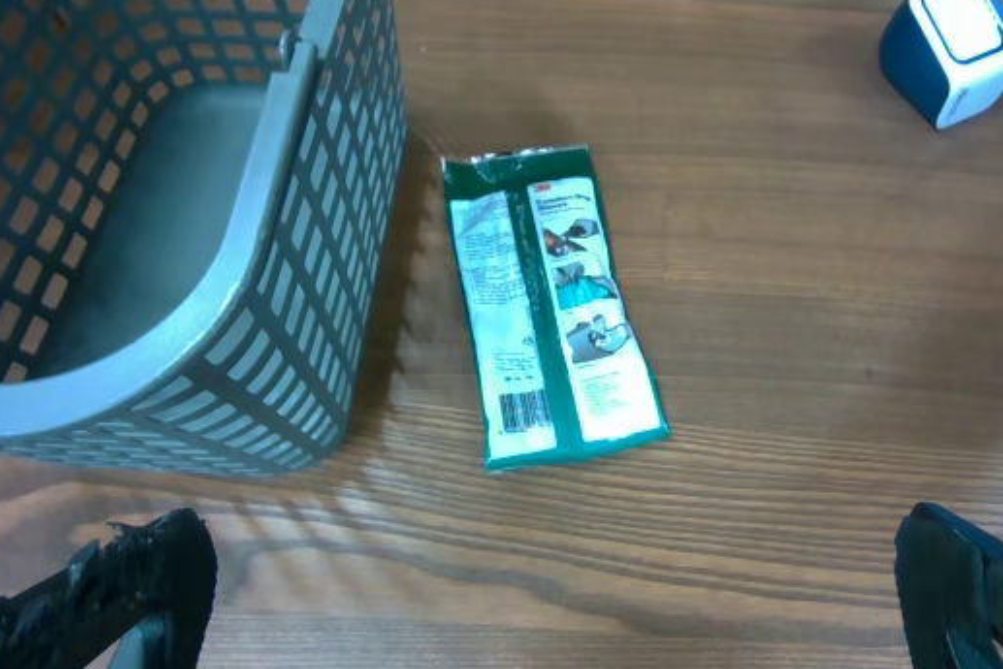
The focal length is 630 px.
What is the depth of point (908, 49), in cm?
61.4
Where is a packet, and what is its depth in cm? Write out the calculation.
Location: (565, 381)
Edges: (469, 316), (620, 293)
Size in the image = √((620 − 469)² + (316 − 293)²) = 153 px
Actual size ≈ 12.3 cm
Distance = focal length × actual size ÷ size in the image = 630 × 12.3 ÷ 153 = 50.6 cm
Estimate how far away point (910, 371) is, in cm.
51.2
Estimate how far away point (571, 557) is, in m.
0.44
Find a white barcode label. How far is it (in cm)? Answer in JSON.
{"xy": [522, 406], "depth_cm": 47.2}
